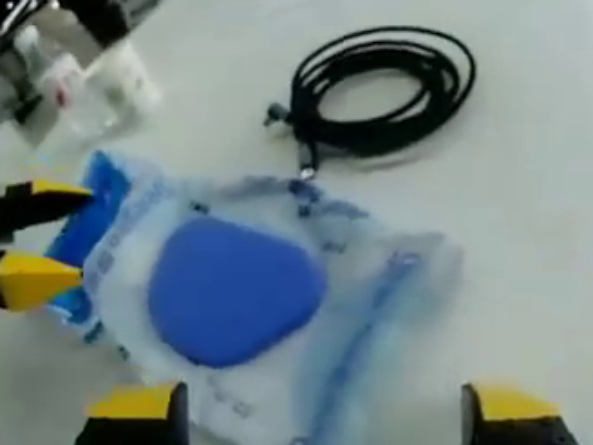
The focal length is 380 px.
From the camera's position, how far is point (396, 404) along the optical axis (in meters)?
0.12

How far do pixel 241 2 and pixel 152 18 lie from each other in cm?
46.3

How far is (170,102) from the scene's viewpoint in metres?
0.39

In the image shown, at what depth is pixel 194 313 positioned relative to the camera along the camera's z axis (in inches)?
7.06

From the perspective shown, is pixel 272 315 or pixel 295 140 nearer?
pixel 272 315

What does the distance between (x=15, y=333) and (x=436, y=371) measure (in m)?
0.36

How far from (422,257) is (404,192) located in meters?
0.05

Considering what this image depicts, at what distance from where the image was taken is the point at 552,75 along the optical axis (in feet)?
0.58

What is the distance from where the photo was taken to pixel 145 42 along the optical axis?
675 millimetres

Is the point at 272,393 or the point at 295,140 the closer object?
the point at 272,393

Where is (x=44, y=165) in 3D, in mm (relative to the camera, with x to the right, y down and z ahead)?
(-412, -91, 524)

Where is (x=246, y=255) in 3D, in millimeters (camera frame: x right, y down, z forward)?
(-24, 16, 187)

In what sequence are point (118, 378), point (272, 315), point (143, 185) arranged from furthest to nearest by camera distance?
point (143, 185)
point (118, 378)
point (272, 315)

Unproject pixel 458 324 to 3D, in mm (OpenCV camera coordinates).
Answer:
(60, 39, 132)

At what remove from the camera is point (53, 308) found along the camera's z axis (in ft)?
0.74

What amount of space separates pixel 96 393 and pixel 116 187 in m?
0.15

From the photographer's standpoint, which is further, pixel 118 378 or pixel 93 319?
pixel 93 319

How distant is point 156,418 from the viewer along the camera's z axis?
85 mm

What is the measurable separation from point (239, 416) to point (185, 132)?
25.3 centimetres

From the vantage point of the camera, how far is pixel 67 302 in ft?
0.77

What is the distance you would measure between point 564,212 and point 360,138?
0.364ft

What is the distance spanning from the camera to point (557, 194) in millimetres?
139

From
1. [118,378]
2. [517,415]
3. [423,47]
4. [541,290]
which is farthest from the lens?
[423,47]
